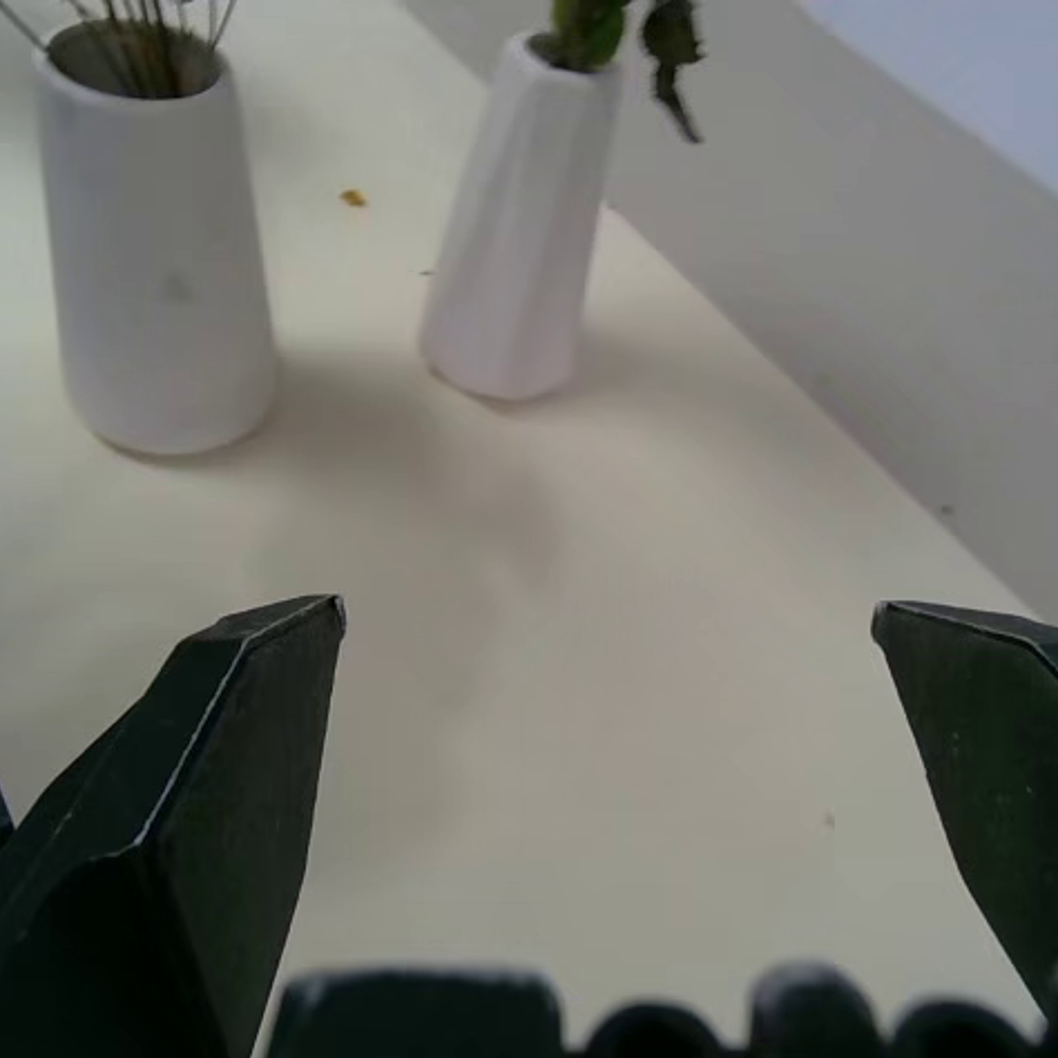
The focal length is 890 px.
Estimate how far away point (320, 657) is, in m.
0.10
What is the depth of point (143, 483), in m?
0.35
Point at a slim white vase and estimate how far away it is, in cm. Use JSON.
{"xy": [518, 217], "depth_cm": 35.6}
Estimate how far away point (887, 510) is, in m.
0.46
